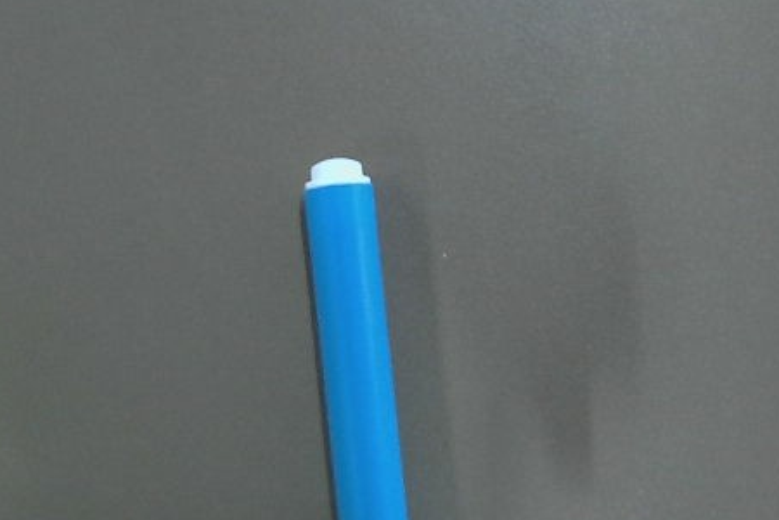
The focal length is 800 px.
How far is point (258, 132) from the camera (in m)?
0.187
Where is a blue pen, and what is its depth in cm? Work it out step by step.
Position in the image: (340, 208)
Opposite edges: (324, 392), (391, 385)
Apparent span = √((391 − 324)² + (392 − 385)²) = 67 px
Physical span ≈ 1.5 cm
Distance from the camera = focal length × physical span / apparent span = 800 × 1.5 / 67 = 17.9 cm
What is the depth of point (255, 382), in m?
0.184
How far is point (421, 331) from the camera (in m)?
0.186
